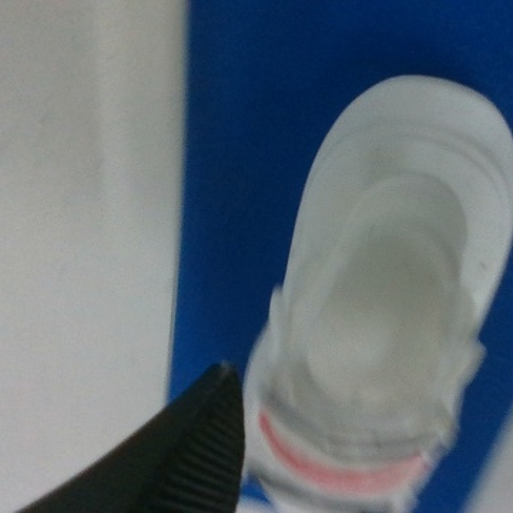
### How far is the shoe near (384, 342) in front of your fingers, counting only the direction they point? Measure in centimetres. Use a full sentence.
The remaining forward travel before the fingers are even with the shoe near (384, 342) is 5.0 centimetres.

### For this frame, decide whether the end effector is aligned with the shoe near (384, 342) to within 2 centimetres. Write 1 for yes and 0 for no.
1

